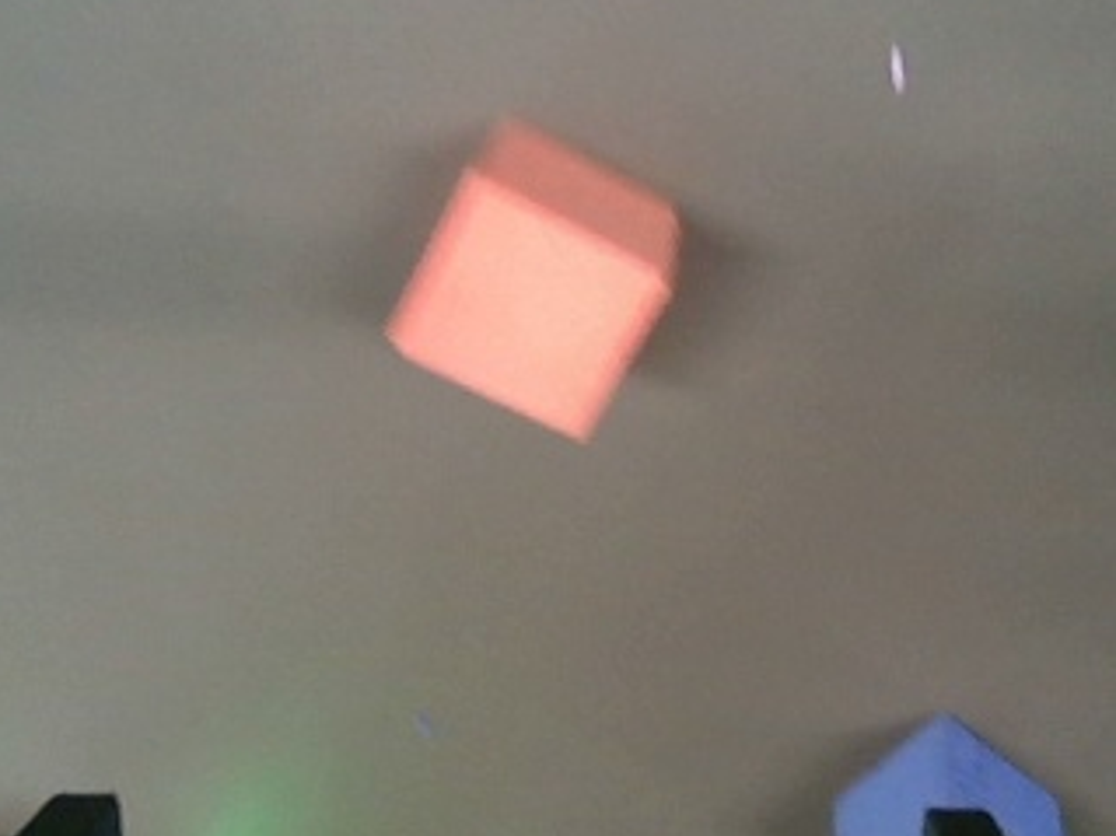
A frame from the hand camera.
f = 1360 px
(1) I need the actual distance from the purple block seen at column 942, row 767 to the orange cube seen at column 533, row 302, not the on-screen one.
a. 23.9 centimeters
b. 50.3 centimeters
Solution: a
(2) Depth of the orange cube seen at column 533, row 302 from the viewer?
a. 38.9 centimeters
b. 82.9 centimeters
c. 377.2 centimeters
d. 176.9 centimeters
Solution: a
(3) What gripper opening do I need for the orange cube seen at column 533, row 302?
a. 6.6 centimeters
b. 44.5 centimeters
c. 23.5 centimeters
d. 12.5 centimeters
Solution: a
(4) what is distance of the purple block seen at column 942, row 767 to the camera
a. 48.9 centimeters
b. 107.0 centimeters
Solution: a
